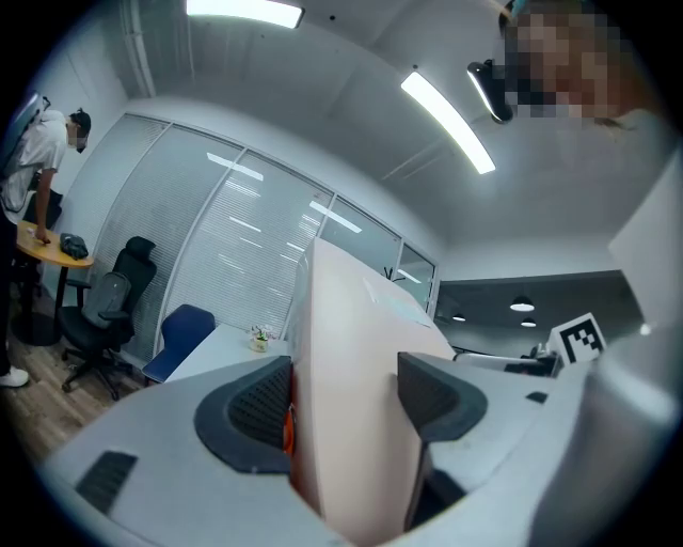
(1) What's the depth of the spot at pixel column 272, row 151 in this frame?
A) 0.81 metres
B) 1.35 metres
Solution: B) 1.35 metres
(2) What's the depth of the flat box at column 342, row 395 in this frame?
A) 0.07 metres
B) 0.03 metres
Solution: A) 0.07 metres
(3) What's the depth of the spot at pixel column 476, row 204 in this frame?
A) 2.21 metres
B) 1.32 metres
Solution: A) 2.21 metres
